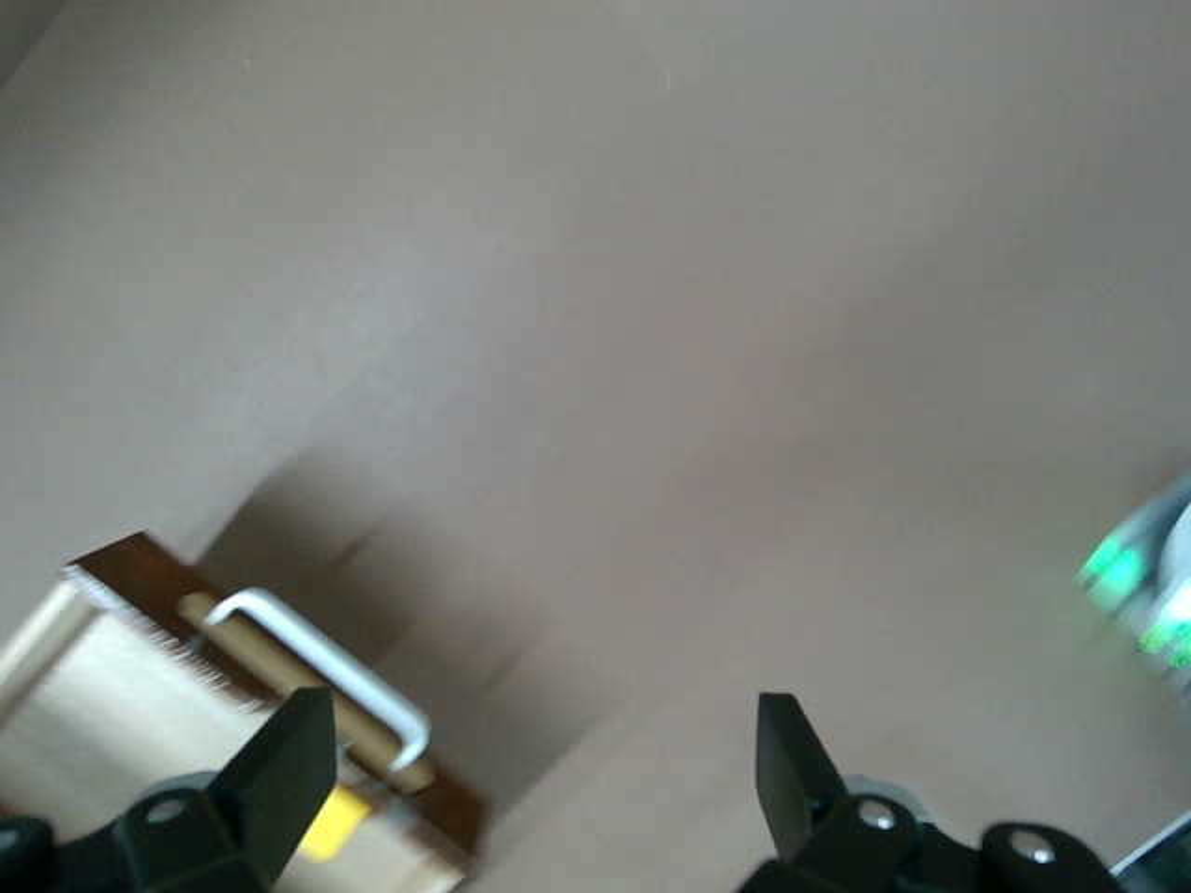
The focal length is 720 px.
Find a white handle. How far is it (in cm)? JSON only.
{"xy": [263, 605], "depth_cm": 48.6}
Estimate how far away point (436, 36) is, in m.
0.535
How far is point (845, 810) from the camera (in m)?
0.106
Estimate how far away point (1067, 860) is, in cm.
9.3
